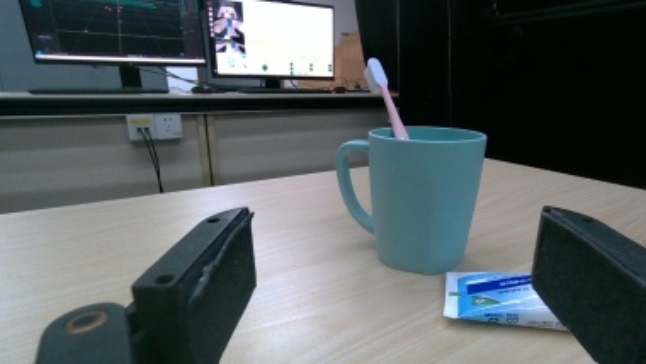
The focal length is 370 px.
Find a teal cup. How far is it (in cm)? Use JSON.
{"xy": [425, 167], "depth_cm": 24.5}
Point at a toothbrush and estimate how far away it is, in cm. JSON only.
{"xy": [376, 75], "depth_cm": 32.1}
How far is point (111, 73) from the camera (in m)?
1.629
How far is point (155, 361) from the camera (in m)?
0.065
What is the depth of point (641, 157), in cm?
105.2
